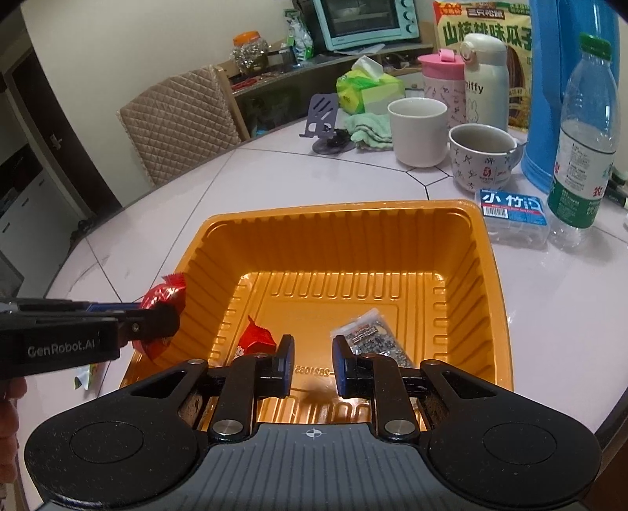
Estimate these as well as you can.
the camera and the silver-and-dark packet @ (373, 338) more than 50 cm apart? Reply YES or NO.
NO
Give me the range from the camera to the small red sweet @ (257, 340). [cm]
22.5
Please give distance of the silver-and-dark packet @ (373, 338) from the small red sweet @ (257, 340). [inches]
3.5
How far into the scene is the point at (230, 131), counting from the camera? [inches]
42.2
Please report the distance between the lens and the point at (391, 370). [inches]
3.4
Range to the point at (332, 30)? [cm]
86.3
